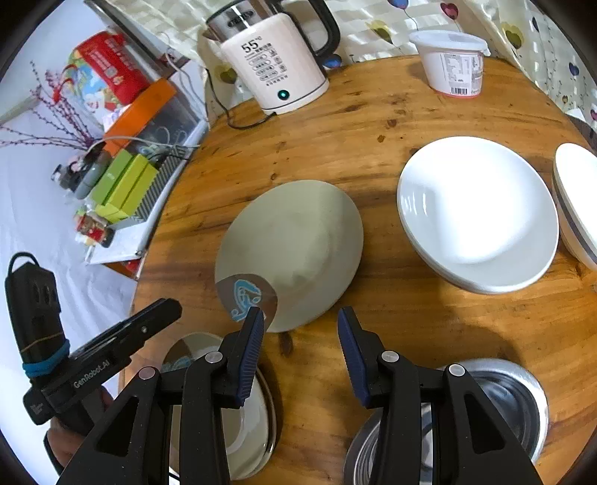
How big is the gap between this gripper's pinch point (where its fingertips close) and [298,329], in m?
0.058

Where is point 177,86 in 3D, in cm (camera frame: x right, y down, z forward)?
(-37.2, -51.2, 49.3)

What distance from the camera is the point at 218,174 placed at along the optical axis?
353mm

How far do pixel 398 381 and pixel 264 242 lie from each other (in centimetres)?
18.4

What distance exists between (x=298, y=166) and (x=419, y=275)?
0.622 ft

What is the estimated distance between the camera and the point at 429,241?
0.107 metres

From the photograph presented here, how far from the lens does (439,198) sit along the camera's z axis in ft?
0.400

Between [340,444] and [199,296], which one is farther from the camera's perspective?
[199,296]

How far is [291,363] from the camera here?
6.70 inches

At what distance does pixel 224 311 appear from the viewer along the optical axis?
0.732 feet

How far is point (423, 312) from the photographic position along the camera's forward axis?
143 millimetres

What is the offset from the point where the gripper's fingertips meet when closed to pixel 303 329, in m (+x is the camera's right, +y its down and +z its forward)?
(0.003, 0.026, 0.050)

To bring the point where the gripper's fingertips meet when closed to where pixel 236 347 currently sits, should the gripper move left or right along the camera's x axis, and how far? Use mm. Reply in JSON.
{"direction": "left", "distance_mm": 25}

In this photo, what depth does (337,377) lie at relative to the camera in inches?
5.90

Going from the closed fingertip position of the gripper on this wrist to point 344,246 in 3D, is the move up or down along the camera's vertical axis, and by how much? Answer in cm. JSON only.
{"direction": "up", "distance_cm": 4.2}

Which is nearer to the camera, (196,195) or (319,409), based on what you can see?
(319,409)

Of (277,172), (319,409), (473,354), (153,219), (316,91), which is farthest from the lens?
(153,219)

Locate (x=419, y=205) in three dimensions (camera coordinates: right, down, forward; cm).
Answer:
(7.1, -2.8, 11.9)

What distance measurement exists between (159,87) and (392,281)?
2.398 feet

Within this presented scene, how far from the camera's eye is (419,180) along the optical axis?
0.124m

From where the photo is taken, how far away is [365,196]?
0.207m

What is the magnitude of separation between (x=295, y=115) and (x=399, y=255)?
301 mm

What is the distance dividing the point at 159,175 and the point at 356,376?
0.574 metres

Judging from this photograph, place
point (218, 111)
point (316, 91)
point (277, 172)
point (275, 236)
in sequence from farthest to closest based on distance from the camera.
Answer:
point (218, 111), point (316, 91), point (277, 172), point (275, 236)

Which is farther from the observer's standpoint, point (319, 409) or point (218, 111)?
point (218, 111)

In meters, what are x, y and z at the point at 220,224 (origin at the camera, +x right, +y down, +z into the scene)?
(-0.101, -0.038, 0.288)

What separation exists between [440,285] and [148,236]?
0.535 meters
